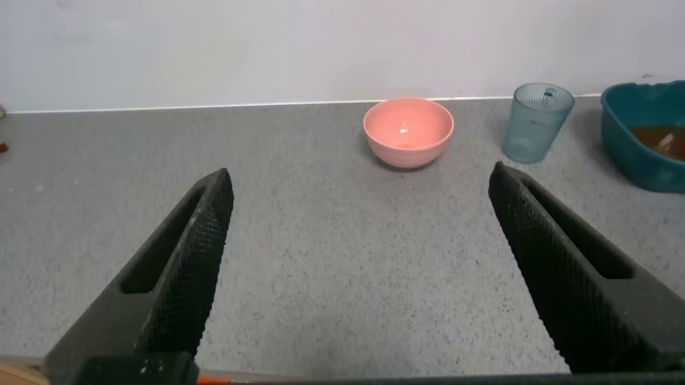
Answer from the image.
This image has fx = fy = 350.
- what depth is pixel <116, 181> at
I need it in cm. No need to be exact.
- It's roughly 65 cm from the lens.
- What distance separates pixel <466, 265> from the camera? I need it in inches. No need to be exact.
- 18 in.
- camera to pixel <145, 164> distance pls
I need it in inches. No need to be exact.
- Depth: 27 in.
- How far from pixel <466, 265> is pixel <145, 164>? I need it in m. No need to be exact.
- Somewhere around 0.61 m.
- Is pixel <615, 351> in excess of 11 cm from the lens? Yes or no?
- no
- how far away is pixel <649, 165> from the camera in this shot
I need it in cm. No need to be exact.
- I'd say 48 cm.
